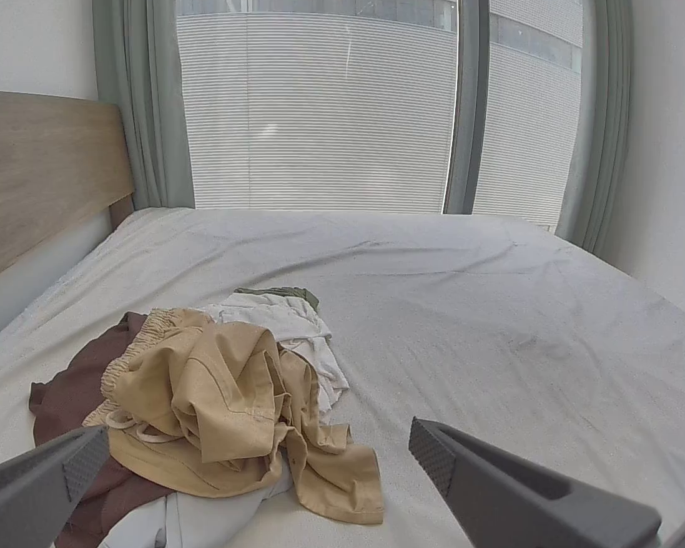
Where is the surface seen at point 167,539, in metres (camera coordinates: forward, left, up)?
(0.197, 0.130, -0.228)

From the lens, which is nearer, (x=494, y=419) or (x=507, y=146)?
(x=494, y=419)

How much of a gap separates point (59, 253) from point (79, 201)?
17.3 cm

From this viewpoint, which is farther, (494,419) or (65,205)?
(65,205)

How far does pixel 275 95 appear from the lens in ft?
4.309

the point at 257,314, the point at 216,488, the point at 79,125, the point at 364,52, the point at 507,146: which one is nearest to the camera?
the point at 216,488

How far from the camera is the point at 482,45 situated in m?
1.342

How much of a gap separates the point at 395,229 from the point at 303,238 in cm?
39.0

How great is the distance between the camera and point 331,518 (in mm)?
297

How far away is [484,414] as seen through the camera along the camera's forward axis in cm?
46.5

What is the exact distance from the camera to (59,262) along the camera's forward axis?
27.59 inches

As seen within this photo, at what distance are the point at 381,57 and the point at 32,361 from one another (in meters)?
1.687

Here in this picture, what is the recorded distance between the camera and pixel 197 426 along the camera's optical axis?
24.7 cm

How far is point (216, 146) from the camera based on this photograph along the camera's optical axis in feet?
4.335

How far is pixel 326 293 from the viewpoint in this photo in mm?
735

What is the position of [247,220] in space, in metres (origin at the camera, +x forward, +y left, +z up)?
(1.178, 0.353, 0.204)

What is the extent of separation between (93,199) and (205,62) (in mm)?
802

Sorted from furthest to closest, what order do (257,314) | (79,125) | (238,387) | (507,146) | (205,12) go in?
(507,146) > (205,12) > (79,125) > (257,314) > (238,387)

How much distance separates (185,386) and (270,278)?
1.713 ft

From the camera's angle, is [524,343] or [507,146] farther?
[507,146]

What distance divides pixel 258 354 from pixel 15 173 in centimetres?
70.8

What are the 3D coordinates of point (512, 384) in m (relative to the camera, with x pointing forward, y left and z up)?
(0.529, -0.296, -0.183)

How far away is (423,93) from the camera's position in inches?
58.51
